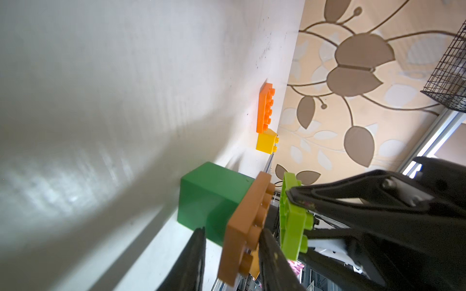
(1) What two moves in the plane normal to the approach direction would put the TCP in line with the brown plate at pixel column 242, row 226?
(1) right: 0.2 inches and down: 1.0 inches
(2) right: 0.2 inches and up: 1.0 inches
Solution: (2)
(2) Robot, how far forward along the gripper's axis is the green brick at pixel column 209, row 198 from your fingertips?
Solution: 0.3 inches.
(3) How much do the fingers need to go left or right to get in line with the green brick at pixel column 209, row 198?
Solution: Left: 0.5 inches.
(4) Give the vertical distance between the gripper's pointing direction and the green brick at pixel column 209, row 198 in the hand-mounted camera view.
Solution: Up: 0.8 inches.
